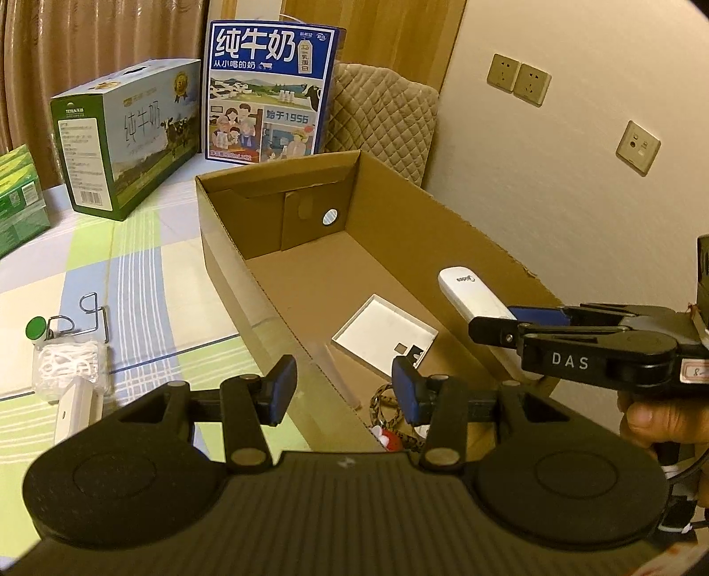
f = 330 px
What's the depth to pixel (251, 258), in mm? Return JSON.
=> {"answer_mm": 400}
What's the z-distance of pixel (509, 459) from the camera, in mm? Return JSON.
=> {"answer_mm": 55}
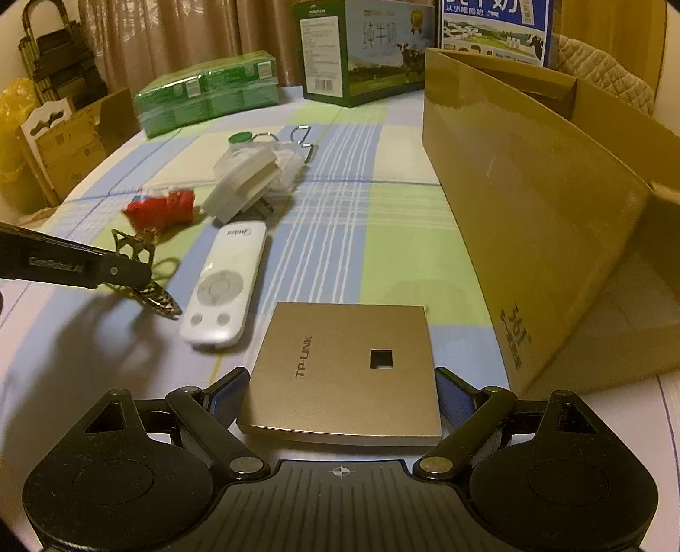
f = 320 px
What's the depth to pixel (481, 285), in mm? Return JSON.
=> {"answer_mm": 199}
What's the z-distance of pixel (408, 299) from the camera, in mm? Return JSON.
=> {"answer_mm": 203}
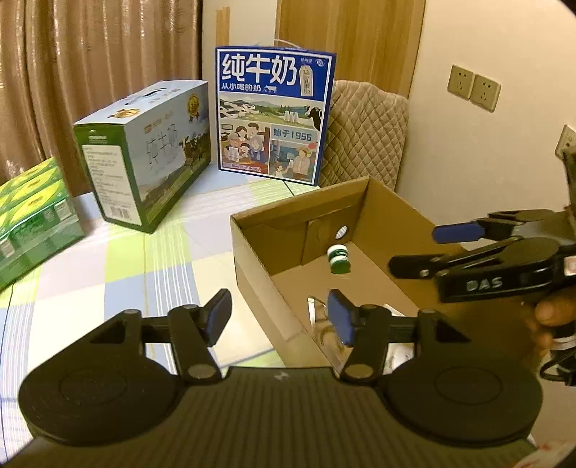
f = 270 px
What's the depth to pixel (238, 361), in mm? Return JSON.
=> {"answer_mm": 285}
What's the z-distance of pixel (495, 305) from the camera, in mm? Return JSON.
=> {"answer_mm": 227}
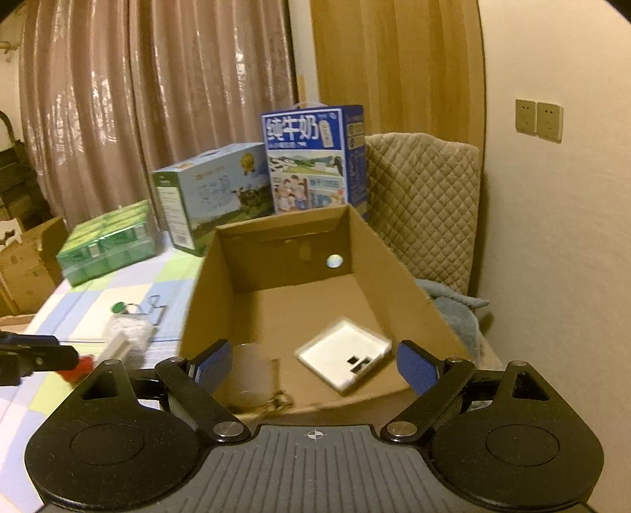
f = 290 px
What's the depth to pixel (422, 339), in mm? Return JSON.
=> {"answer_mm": 256}
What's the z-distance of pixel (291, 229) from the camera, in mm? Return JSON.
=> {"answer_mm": 448}
